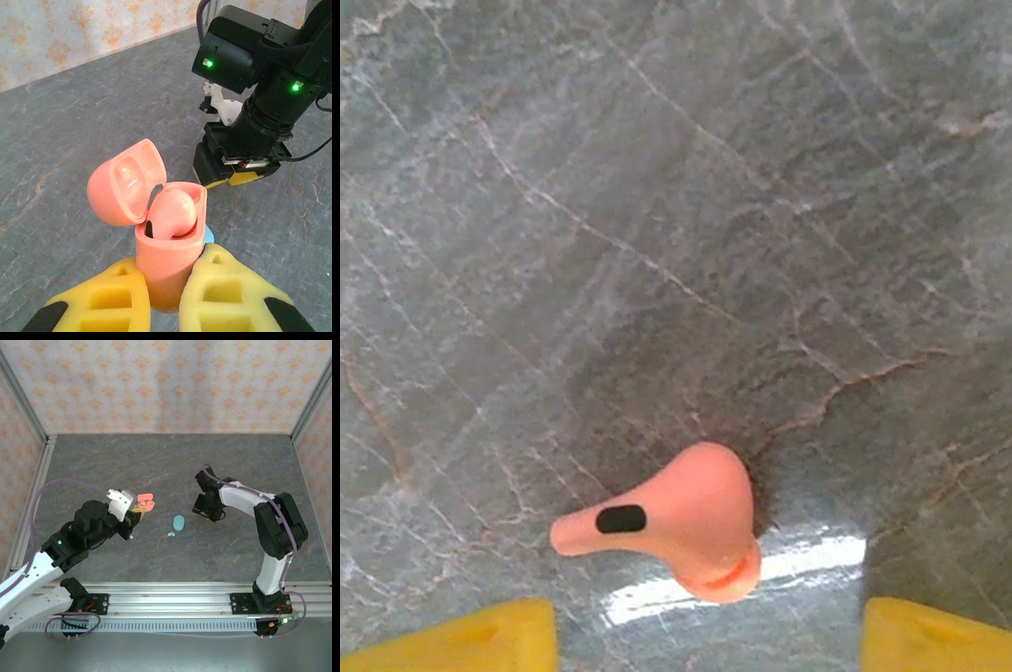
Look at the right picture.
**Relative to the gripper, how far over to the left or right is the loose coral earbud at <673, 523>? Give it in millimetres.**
left by 5

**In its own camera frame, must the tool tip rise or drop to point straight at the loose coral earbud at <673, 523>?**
up

